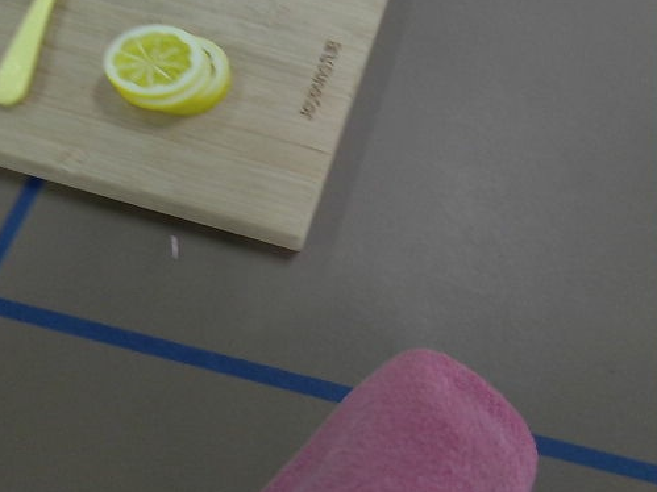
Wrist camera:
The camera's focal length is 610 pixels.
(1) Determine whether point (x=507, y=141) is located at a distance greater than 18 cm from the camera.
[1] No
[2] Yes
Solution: [2] Yes
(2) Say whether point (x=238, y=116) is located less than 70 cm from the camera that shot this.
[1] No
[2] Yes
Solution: [2] Yes
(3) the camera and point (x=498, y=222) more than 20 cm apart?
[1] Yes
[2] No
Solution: [1] Yes
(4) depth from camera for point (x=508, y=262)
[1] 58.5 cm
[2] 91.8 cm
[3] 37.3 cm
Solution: [3] 37.3 cm
